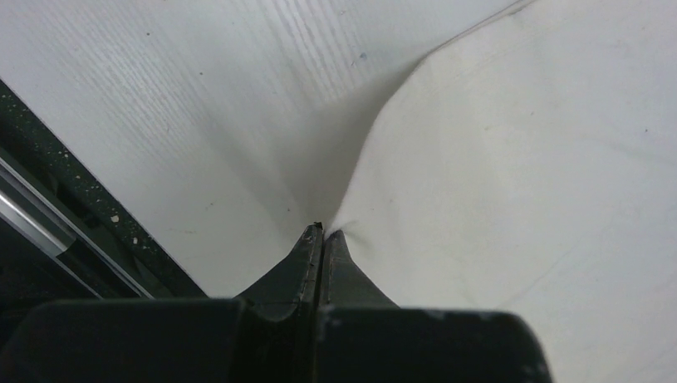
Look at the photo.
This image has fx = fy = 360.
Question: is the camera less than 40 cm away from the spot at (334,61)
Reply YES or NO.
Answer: YES

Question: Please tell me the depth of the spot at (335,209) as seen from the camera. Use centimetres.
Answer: 21.8 cm

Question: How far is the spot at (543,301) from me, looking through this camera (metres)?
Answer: 0.301 m

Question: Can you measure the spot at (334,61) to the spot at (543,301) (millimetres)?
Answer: 264 mm

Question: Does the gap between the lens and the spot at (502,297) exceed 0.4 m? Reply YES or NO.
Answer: NO

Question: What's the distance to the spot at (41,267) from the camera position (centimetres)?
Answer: 18.2 cm

